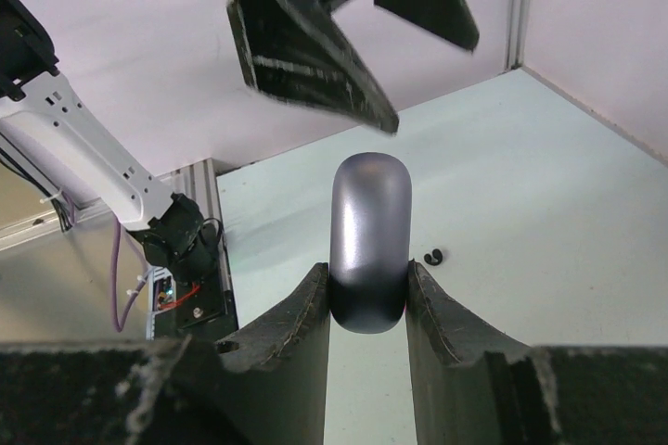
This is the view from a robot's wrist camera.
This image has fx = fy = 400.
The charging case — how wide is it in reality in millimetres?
Best guess: 25 mm.
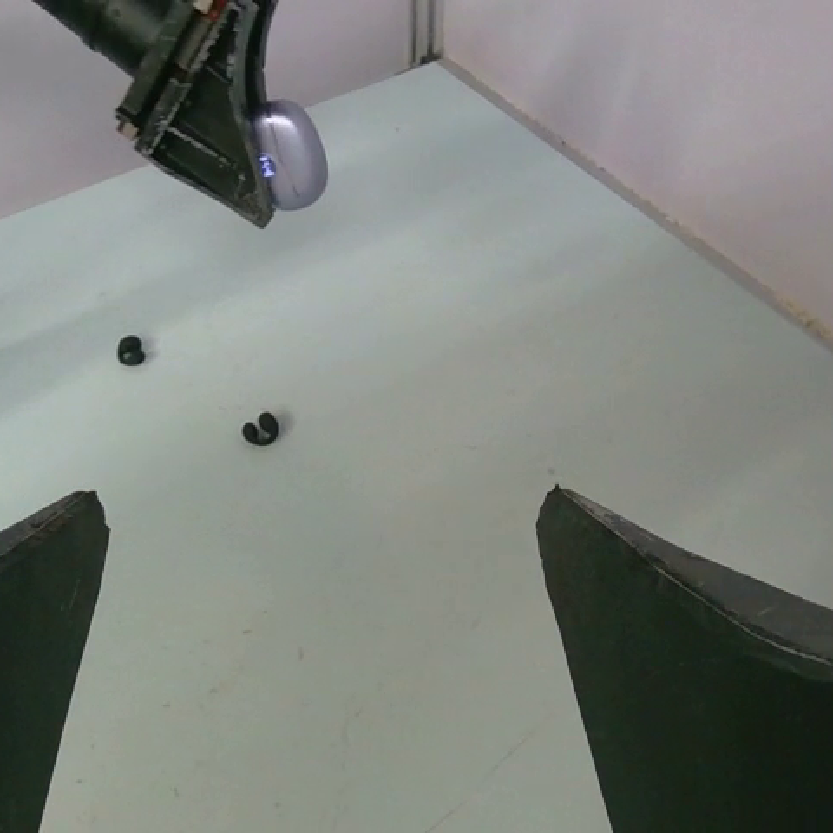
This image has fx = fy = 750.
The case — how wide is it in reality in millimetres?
Best guess: 37 mm.
